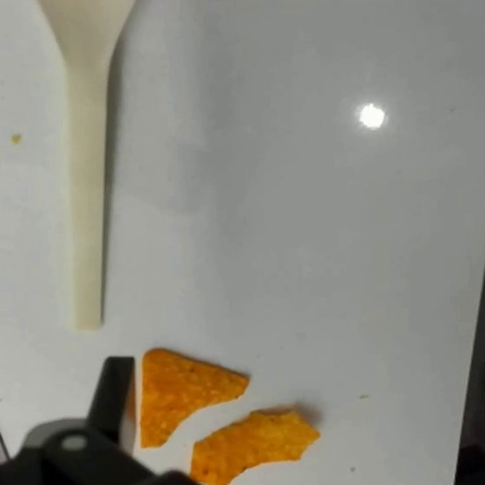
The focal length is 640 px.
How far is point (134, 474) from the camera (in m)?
0.105
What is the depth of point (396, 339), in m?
0.264
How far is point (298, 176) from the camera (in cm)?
21.5
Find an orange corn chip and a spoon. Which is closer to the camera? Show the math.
Orange corn chip: pixel (271, 436), depth ≈ 27.2 cm
Spoon: pixel (89, 46), depth ≈ 17.5 cm
Compare the depths: 17.5 < 27.2
Closer to the camera: spoon
